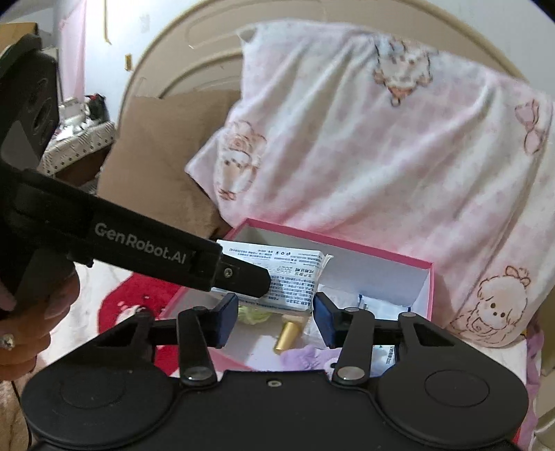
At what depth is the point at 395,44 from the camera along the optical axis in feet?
0.823

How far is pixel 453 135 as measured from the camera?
241mm

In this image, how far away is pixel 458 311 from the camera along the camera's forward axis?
0.290m

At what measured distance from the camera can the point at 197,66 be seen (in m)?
0.555

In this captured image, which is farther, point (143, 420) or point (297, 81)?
point (297, 81)

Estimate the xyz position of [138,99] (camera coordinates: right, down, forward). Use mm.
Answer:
(-467, -483, 699)

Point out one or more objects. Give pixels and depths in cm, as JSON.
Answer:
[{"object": "curved beige headboard", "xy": [208, 42], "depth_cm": 49.7}, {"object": "small gold tube", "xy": [288, 337], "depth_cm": 33.1}]

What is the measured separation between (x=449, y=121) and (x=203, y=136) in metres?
0.432

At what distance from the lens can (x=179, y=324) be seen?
0.280 feet

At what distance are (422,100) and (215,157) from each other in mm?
357

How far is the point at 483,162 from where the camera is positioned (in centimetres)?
22.7

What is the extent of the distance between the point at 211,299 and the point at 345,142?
11.38 inches

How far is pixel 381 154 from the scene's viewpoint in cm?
30.9

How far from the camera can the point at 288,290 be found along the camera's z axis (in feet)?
0.495

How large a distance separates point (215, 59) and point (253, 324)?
23.81 inches

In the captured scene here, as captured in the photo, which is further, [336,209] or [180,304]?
[336,209]

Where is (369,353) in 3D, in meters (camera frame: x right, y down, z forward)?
(0.027, 0.033, 0.066)

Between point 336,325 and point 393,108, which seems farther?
point 393,108
